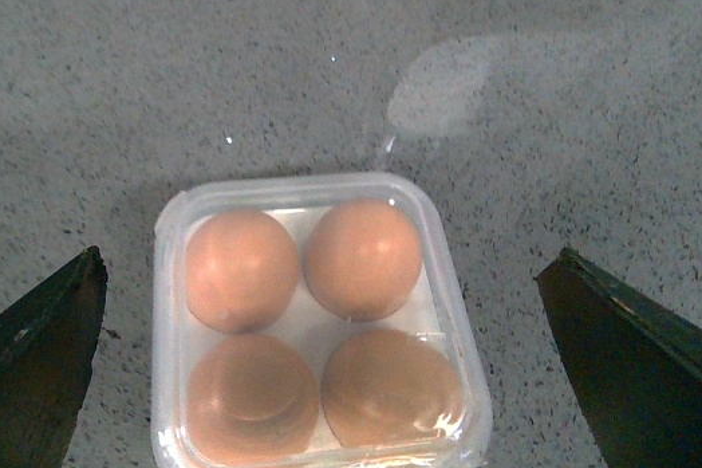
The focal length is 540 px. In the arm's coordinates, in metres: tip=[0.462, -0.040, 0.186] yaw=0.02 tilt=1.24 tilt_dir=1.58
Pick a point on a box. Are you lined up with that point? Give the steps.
Box: at (432, 315)
Where the gripper would land if lowered vertically: (298, 384)
Error right in the image ≈ 0.044 m
Error up in the image ≈ 0.023 m
Image right, in the arm's axes = (cos(yaw), sin(yaw)) = (cos(0.02), sin(0.02)) = (1.000, 0.020)
Image up, in the arm's axes = (-sin(yaw), cos(yaw)) = (-0.020, 1.000)
Move = error right × image right + error up × image up = 0.044 × (1.000, 0.020) + 0.023 × (-0.020, 1.000) = (0.044, 0.024) m
Goal = tip + move = (0.462, -0.040) + (0.044, 0.024) = (0.506, -0.016) m
Length of the move = √(0.044² + 0.024²) = 0.050 m
Lined up (within 0.02 m)? 0.050 ≥ 0.02, so no
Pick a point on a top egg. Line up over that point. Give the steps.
Top egg: at (363, 254)
Where the gripper would land if lowered vertically: (298, 384)
Error right in the image ≈ 0.022 m
Error up in the image ≈ 0.040 m
Image right, in the arm's axes = (cos(yaw), sin(yaw)) = (cos(0.02), sin(0.02)) = (1.000, 0.020)
Image up, in the arm's axes = (-sin(yaw), cos(yaw)) = (-0.020, 1.000)
Move = error right × image right + error up × image up = 0.022 × (1.000, 0.020) + 0.040 × (-0.020, 1.000) = (0.021, 0.040) m
Goal = tip + move = (0.462, -0.040) + (0.021, 0.040) = (0.483, 0.000) m
Length of the move = √(0.021² + 0.040²) = 0.045 m
Lined up before the move (within 0.02 m)? 0.045 ≥ 0.02, so no
